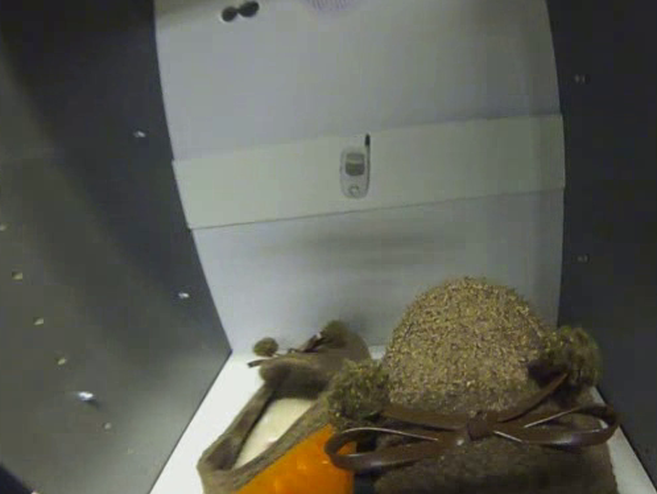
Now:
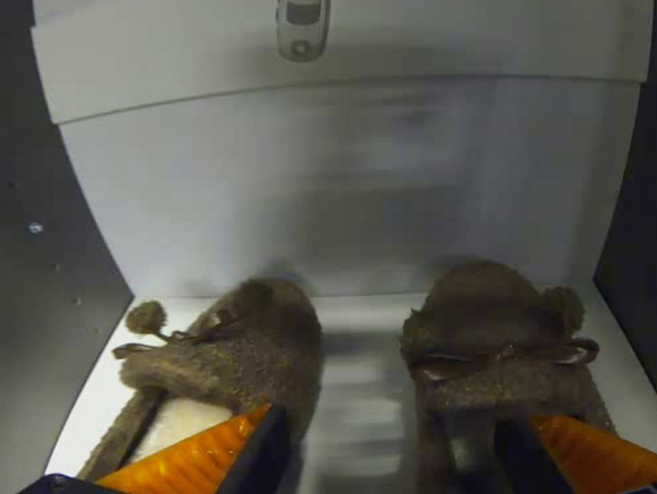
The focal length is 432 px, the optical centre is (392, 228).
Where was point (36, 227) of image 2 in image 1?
[184, 295]
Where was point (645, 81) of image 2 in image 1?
[565, 186]
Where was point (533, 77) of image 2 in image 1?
[492, 196]
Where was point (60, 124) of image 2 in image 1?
[193, 229]
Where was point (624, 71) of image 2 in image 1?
[550, 184]
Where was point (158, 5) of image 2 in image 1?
[266, 158]
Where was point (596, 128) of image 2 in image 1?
[538, 222]
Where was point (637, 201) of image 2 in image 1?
[572, 265]
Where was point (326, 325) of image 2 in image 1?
[375, 361]
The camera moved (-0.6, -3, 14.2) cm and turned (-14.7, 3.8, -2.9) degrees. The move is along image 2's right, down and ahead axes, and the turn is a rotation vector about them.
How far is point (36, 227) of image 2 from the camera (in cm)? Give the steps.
In image 1: (184, 295)
Lens distortion: too large to triangulate
Depth by eye ≈ 18.2 cm
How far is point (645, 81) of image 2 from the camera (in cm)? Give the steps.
In image 1: (565, 186)
Lens distortion: too large to triangulate
Depth by eye ≈ 18.8 cm
